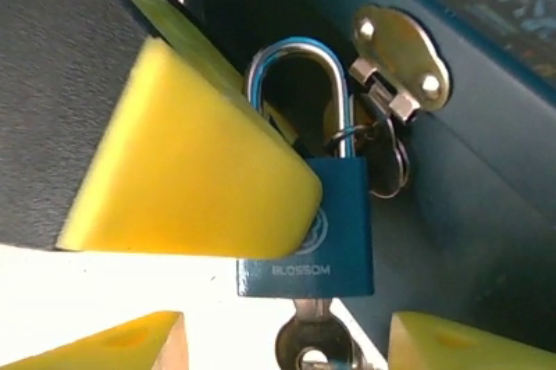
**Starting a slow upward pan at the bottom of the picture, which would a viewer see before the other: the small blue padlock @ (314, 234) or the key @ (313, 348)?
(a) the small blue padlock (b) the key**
b

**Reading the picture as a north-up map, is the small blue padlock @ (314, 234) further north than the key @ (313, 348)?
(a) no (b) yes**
b

